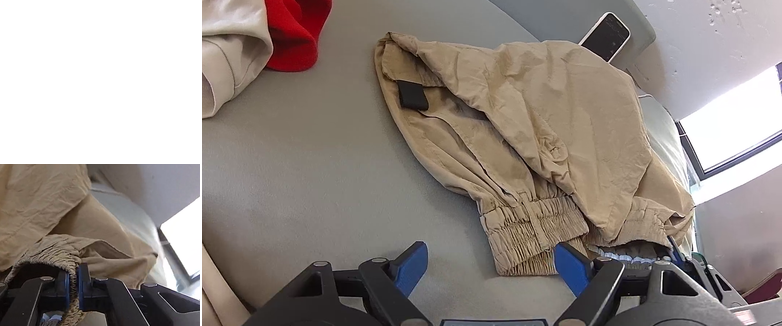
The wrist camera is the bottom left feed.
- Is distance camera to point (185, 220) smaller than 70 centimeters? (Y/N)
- N
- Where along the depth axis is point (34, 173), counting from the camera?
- about 23.6 centimeters
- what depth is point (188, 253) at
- about 108.7 centimeters
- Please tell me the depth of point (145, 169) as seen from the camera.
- about 74.5 centimeters
